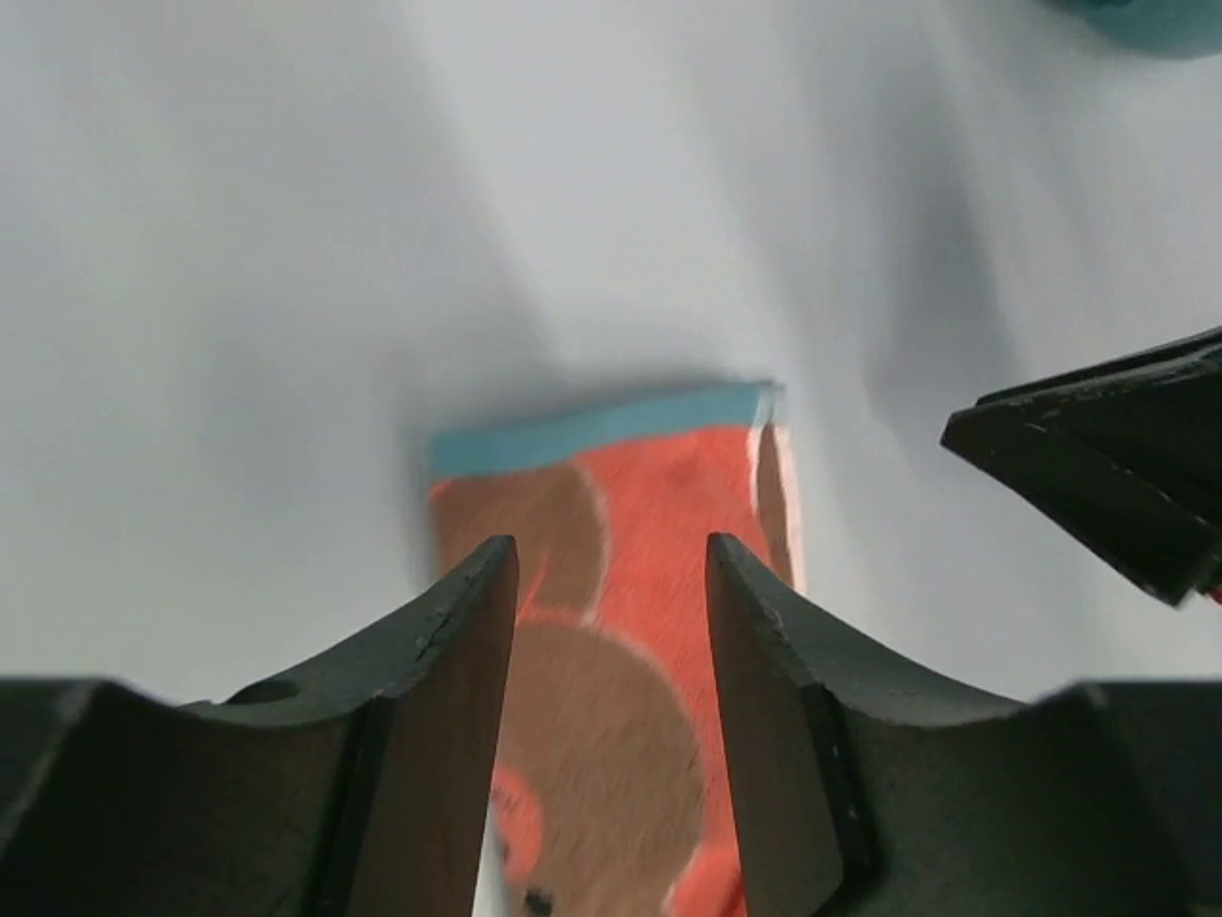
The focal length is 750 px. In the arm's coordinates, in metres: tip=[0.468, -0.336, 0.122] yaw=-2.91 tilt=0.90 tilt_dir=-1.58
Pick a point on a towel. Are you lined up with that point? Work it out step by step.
Towel: at (640, 488)
Going straight down, the gripper lands at: (529, 515)
Gap right in the image ≈ 0.036 m
Gap up in the image ≈ 0.008 m
Image right, in the arm's axes = (cos(yaw), sin(yaw)) = (cos(-2.91), sin(-2.91)) = (-0.973, -0.230)
Image up, in the arm's axes = (-sin(yaw), cos(yaw)) = (0.230, -0.973)
Move = gap right × image right + gap up × image up = 0.036 × (-0.973, -0.230) + 0.008 × (0.230, -0.973) = (-0.033, -0.016) m
Target = tip + move = (0.468, -0.336) + (-0.033, -0.016) = (0.435, -0.352) m
Distance to move = √((-0.033)² + (-0.016)²) = 0.037 m
Lined up (within 0.02 m)? 0.037 ≥ 0.02, so no
